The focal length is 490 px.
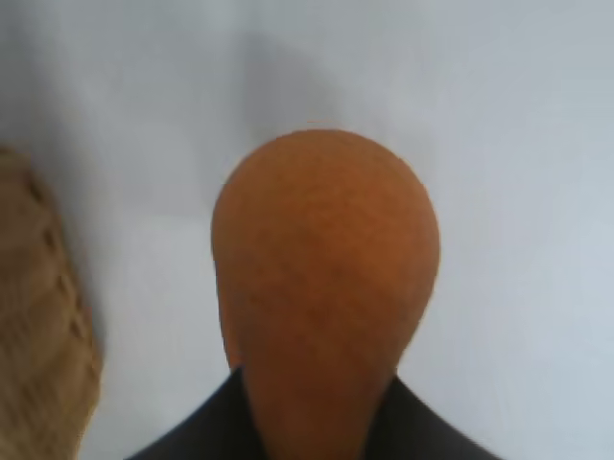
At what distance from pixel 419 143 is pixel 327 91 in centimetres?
4.0

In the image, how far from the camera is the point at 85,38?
0.622 feet

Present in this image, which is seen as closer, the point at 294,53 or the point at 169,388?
the point at 294,53

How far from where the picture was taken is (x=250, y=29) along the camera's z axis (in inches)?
7.11

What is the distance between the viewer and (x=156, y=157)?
20.3 centimetres

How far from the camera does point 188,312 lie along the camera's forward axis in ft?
0.745

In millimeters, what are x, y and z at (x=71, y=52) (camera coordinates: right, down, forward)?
(-92, -65, 192)

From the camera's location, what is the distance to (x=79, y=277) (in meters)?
0.225

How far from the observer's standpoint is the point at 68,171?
21.0cm

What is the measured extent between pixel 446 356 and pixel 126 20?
0.189 m

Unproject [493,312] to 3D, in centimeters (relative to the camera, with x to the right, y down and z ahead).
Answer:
(7.7, 3.9, 20.7)

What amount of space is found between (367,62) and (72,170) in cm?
13.0

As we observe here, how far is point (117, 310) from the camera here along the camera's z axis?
230 millimetres

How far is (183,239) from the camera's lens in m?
0.215

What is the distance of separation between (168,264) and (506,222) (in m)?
0.143

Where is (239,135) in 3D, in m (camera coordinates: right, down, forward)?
(-0.028, -0.033, 0.196)

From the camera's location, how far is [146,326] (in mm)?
232

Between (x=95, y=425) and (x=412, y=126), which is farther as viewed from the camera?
(x=95, y=425)

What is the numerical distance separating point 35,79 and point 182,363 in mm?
140

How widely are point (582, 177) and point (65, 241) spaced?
21.4 cm
